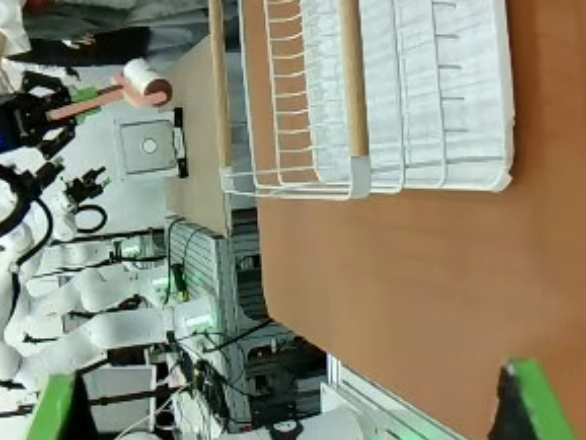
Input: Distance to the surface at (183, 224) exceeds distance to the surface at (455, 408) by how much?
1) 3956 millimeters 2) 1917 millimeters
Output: 2
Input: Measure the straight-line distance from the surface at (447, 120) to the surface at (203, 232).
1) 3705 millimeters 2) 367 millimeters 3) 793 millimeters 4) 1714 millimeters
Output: 4
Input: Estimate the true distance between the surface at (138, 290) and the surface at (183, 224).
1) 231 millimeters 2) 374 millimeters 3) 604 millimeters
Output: 2
